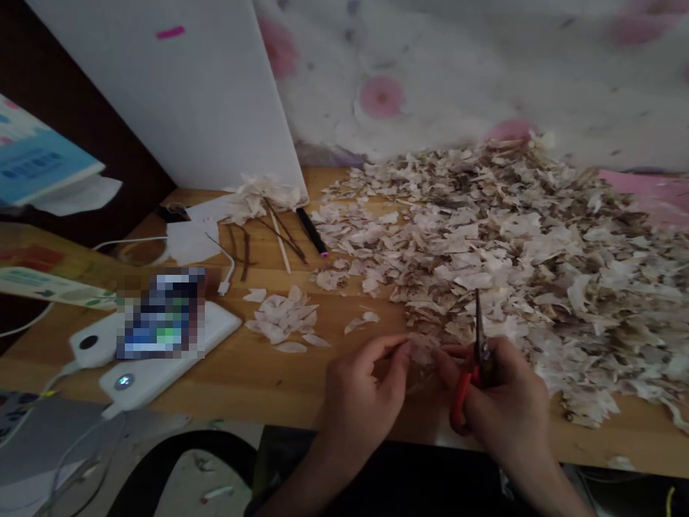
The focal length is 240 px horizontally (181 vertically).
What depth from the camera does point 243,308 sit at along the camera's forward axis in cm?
36.8

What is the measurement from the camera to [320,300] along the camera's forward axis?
13.81 inches

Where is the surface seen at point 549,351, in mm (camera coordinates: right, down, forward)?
(232, 140, 246)

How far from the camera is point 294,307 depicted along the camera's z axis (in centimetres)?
34.0

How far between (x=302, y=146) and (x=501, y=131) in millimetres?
392

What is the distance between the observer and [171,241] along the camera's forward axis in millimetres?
458

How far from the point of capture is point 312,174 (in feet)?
1.811

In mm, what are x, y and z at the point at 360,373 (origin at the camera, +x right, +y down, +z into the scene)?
(14, 123, 193)

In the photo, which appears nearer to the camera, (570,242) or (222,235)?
(570,242)

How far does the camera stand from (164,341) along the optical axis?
302mm

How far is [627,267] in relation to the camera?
11.15 inches

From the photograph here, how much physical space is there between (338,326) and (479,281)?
19.9 cm

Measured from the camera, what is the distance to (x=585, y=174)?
35.1 centimetres

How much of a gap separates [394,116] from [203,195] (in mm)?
427

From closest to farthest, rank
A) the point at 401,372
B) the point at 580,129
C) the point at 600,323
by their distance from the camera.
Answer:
the point at 401,372 < the point at 600,323 < the point at 580,129

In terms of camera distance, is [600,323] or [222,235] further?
[222,235]

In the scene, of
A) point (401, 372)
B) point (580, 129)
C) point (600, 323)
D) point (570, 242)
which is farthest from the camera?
point (580, 129)

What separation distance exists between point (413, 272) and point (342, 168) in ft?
1.293

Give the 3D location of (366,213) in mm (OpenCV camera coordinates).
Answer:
(42, -109, 440)

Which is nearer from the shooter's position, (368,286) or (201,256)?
(368,286)

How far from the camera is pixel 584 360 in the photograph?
0.235 metres

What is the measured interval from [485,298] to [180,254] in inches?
19.08

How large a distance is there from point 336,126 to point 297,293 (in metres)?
0.413
